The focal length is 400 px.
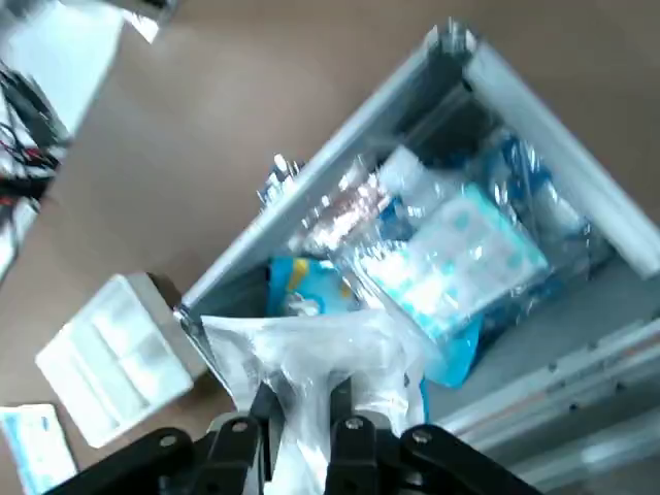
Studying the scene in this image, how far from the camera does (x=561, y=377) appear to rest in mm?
187

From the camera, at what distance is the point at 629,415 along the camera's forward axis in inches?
6.49

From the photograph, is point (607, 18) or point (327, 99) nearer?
point (607, 18)

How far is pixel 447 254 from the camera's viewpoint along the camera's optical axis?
0.800ft

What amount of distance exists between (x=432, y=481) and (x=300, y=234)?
218mm

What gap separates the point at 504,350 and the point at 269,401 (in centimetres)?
17.9

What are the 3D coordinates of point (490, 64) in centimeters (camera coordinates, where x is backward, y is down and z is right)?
(-16.9, -7.9, 6.8)

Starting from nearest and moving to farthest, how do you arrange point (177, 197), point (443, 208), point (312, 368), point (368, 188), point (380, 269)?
point (312, 368)
point (443, 208)
point (380, 269)
point (368, 188)
point (177, 197)

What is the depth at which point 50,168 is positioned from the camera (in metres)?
0.490

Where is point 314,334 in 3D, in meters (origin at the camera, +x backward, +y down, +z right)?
(-0.150, 0.032, -0.007)

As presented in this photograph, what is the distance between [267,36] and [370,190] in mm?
167

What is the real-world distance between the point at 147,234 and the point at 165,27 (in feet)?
0.689

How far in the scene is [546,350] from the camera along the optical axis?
0.211m

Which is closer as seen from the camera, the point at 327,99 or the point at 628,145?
the point at 628,145

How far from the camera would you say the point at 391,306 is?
26.4 cm

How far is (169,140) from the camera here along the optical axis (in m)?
0.400

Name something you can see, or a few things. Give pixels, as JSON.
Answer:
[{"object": "clear plastic packet", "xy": [308, 362]}]

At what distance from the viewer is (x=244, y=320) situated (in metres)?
0.157
